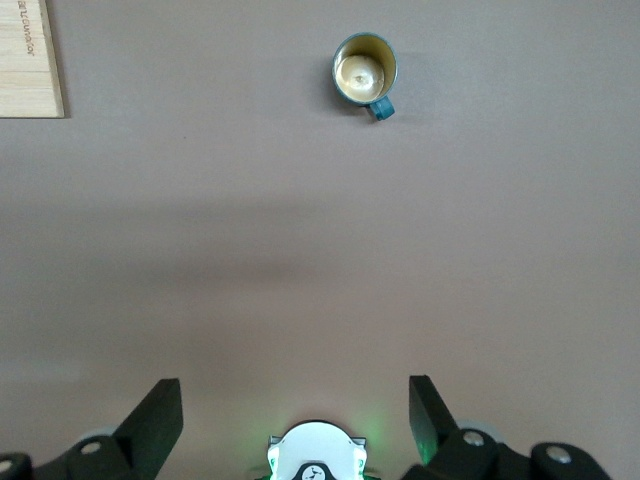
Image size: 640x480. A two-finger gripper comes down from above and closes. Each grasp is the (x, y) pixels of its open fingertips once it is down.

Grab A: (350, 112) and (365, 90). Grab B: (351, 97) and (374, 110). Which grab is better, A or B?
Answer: A

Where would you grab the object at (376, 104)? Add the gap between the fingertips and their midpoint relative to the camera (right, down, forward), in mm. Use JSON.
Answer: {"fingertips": [[354, 111], [366, 91]], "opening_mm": 32, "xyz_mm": [54, -200, 552]}

